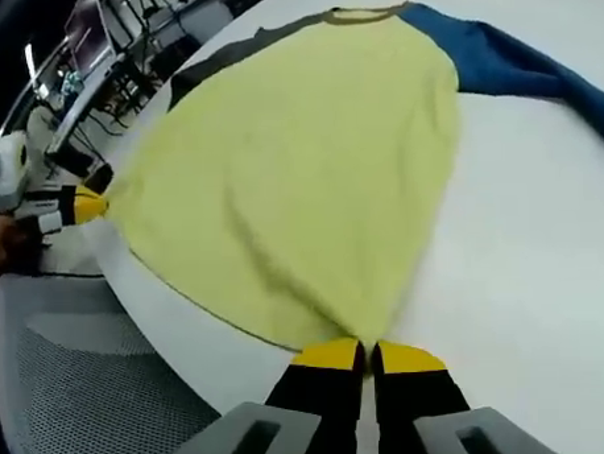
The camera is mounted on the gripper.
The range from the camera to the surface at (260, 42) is 15.1 in.
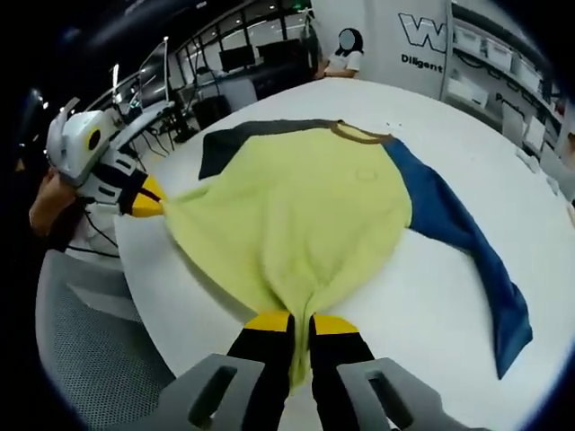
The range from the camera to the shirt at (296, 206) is 9.2 in.
